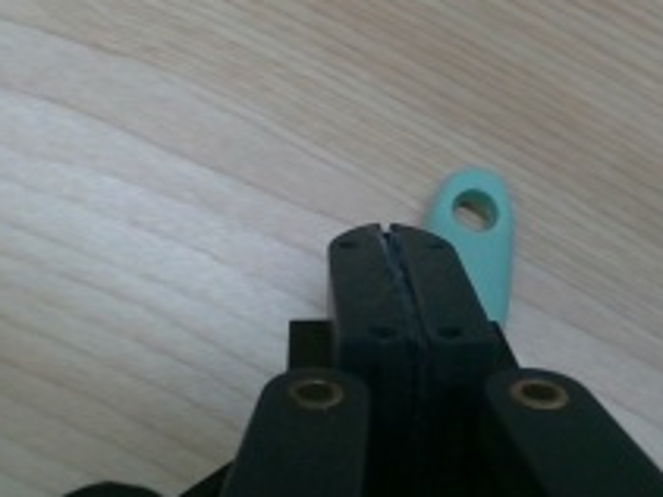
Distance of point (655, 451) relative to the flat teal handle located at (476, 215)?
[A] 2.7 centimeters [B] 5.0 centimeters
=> B
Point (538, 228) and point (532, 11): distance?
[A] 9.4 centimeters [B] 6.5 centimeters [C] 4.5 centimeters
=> C
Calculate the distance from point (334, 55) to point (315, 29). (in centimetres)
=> 0.7 centimeters
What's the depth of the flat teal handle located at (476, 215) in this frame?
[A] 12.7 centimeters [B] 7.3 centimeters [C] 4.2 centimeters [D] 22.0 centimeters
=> A
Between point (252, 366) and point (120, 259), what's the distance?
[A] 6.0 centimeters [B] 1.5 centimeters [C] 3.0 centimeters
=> C
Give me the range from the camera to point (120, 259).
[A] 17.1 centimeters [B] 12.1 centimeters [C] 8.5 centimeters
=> B
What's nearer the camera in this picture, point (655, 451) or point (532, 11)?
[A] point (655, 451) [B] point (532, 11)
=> A
